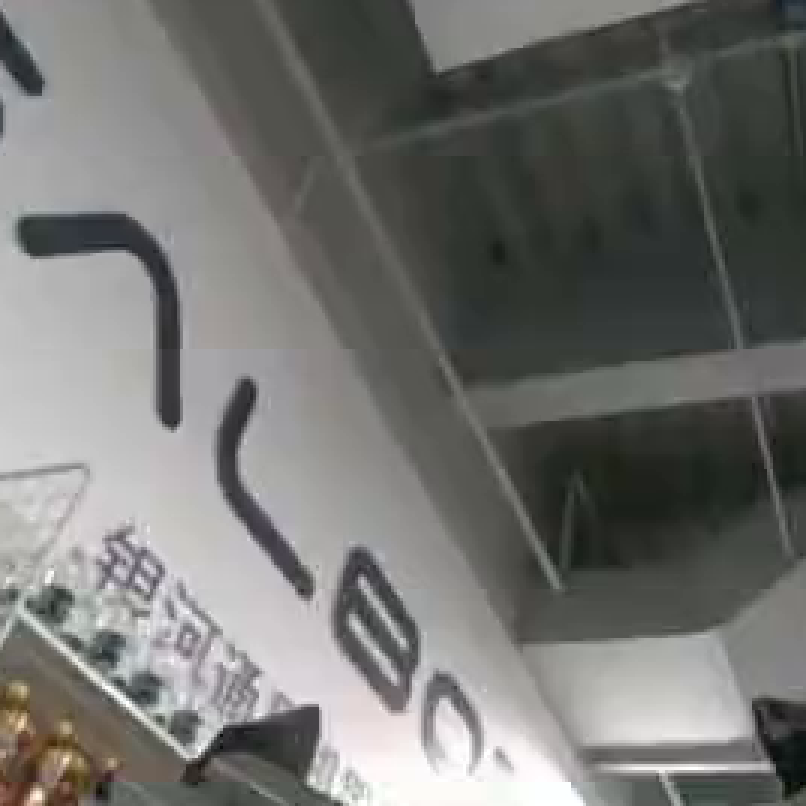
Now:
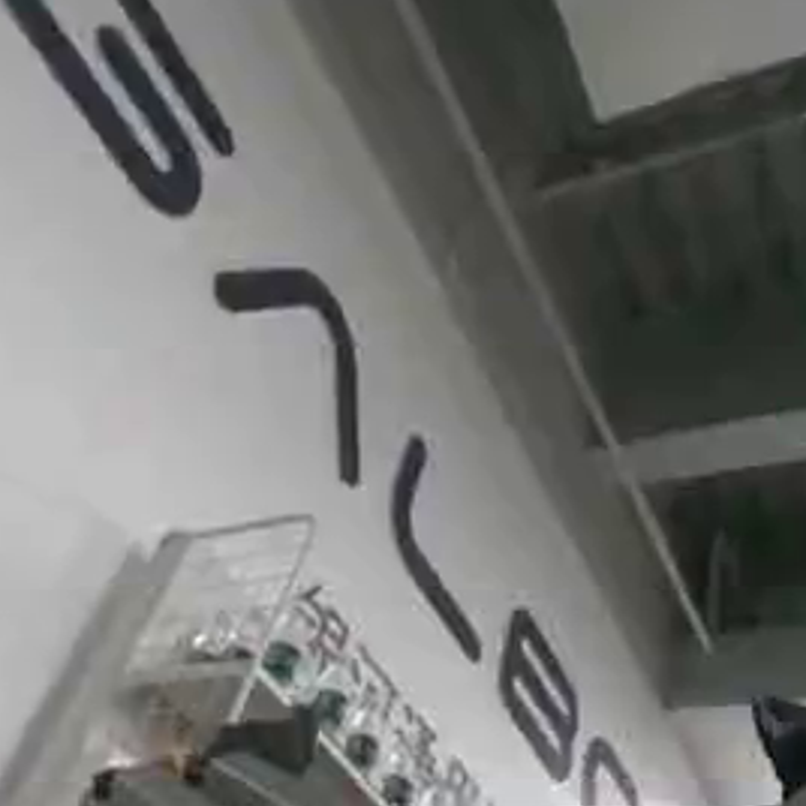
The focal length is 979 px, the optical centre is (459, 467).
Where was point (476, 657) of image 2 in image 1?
[307, 595]
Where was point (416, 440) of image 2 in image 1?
[246, 383]
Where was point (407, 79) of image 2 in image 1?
[249, 17]
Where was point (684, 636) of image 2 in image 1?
[534, 575]
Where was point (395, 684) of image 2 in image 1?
[216, 622]
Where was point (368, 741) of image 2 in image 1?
[153, 678]
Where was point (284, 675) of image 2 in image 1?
[53, 617]
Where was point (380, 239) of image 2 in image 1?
[212, 182]
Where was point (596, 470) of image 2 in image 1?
[450, 415]
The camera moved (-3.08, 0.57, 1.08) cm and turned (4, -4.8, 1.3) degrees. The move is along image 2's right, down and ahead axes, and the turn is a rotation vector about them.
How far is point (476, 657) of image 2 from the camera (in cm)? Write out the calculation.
In image 1: (307, 595)
Lens distortion: small
Corrected for the turn = (307, 595) rotated by (-4, 4.8, -1.3) degrees = (393, 666)
Shift in x = 393 - 476 = -83 px
Pixels from centre = 393 - 459 = -66 px
Depth = (focal length × move right - pixels from centre × move ahead) / shift = (979 × (-3.08) - (-66) × 1.08) / (-83) = (-3015.32 - (-71.28)) / (-83) = -2944.04 / (-83) = 35.5 cm
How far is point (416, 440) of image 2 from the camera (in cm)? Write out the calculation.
In image 1: (246, 383)
Lens distortion: small
Corrected for the turn = (246, 383) rotated by (-4, 4.8, -1.3) degrees = (330, 456)
Shift in x = 330 - 416 = -86 px
Pixels from centre = 330 - 459 = -129 px
Depth = (focal length × move right - pixels from centre × move ahead) / shift = (979 × (-3.08) - (-129) × 1.08) / (-86) = (-3015.32 - (-139.32)) / (-86) = -2876 / (-86) = 33.4 cm
